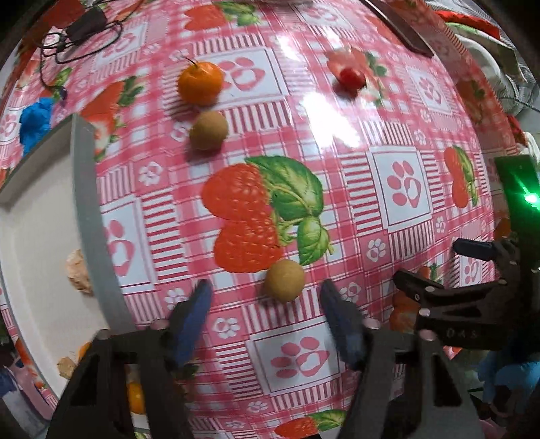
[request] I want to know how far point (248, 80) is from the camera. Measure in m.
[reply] 0.137 metres
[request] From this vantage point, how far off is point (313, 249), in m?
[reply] 0.143 metres
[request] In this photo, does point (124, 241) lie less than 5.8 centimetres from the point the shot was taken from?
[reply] No
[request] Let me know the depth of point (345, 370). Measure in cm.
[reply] 14.7 centimetres
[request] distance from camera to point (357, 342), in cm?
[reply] 6.7 centimetres
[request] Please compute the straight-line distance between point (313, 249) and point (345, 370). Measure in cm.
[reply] 12.2 centimetres
